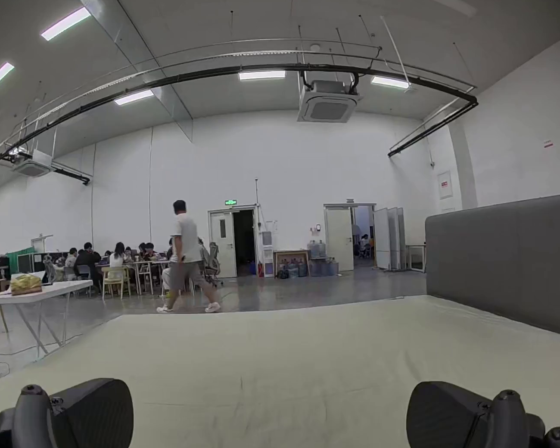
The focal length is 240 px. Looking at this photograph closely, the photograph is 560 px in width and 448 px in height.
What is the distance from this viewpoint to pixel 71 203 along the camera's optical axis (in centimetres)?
682.0

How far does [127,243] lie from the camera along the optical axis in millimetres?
6958

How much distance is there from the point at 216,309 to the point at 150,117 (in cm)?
671.0

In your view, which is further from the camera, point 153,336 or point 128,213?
point 128,213

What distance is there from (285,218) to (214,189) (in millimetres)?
2383

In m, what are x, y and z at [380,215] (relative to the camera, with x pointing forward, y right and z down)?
(7.158, 3.060, -0.328)

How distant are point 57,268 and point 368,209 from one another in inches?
384.72

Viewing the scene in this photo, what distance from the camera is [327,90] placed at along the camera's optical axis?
3817 mm

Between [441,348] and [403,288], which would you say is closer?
[441,348]

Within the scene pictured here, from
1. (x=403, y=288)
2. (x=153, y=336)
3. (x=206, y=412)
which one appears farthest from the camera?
(x=403, y=288)

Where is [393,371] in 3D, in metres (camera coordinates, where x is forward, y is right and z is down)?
(0.532, 0.314, 0.384)

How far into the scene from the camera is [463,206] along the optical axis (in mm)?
6521

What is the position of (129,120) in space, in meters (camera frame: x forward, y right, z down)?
(6.632, -4.793, -3.573)

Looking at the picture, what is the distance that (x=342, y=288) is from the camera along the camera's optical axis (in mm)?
4738

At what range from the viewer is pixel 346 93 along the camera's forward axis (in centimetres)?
384.4

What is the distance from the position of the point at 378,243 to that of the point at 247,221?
13.726 feet

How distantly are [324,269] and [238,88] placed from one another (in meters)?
5.695

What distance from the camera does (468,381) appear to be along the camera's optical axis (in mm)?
399

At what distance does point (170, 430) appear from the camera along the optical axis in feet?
1.085

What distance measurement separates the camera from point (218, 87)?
20.474 feet

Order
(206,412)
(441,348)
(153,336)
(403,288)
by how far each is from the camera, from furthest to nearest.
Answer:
(403,288)
(153,336)
(441,348)
(206,412)

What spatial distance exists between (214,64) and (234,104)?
217.8 centimetres
